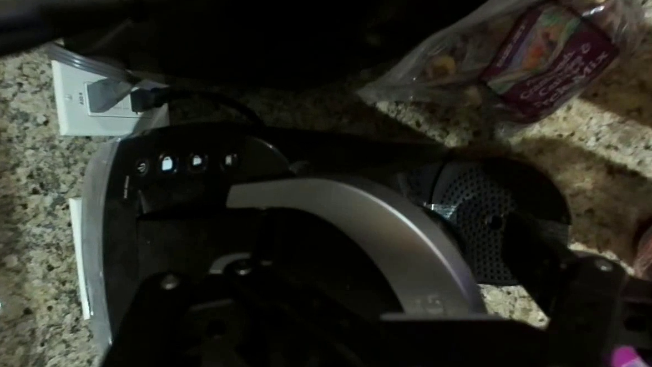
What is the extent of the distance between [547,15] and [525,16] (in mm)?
15

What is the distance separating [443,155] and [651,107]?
171mm

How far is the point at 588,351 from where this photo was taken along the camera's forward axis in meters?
0.077

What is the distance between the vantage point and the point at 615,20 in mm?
280

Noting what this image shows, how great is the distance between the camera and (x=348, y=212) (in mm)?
155

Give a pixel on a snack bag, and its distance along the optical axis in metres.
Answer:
(546, 60), 0.285 metres

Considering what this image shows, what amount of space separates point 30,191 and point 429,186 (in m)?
0.367

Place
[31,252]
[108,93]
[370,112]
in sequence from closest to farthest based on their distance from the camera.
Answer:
1. [31,252]
2. [108,93]
3. [370,112]

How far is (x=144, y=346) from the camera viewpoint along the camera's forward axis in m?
0.084

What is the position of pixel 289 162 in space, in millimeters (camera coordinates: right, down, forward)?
(-20, -11, 222)

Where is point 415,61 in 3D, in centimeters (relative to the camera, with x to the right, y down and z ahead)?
(5.7, -7.7, 26.1)

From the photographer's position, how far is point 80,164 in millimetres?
377

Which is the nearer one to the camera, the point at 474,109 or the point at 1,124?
the point at 1,124

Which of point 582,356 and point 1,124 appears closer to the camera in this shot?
point 582,356

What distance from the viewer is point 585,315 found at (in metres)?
0.090

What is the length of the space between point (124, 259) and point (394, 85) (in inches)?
7.92

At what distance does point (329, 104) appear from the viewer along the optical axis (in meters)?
0.531

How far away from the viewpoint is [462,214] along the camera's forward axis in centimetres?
40.5
